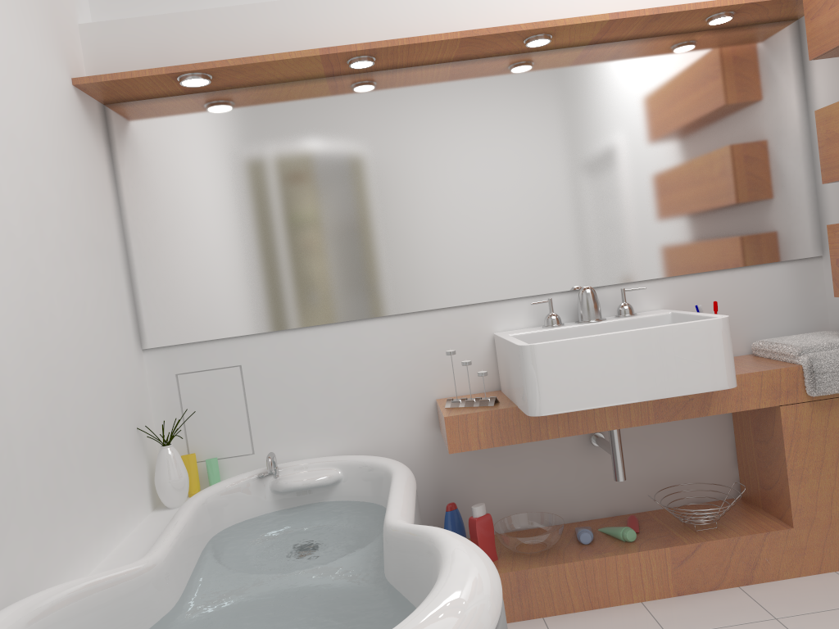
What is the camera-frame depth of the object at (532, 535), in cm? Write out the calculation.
Edges: (494, 530), (562, 530)
Real size across the line of sight ≈ 23.9 cm
Size in pixels = 562 - 494 = 68 px
Focal length ≈ 730 px
Distance from the camera = focal length × real size / size in pixels = 730 × 23.9 / 68 = 256.6 cm
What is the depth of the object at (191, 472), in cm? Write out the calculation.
Edges: (188, 454), (195, 494)
Real size across the line of sight ≈ 14.8 cm
Size in pixels = √((195 - 188)² + (494 - 454)²) = 41 px
Distance from the camera = focal length × real size / size in pixels = 730 × 14.8 / 41 = 263.5 cm
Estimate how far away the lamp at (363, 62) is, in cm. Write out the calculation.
Edges: (348, 64), (375, 60)
Real size across the line of sight ≈ 9.4 cm
Size in pixels = √((375 - 348)² + (64 - 60)²) = 27 px
Distance from the camera = focal length × real size / size in pixels = 730 × 9.4 / 27 = 254.1 cm
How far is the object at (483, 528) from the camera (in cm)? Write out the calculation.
Edges: (483, 503), (490, 558)
Real size across the line of sight ≈ 19.1 cm
Size in pixels = √((490 - 483)² + (558 - 503)²) = 55 px
Distance from the camera = focal length × real size / size in pixels = 730 × 19.1 / 55 = 253.5 cm
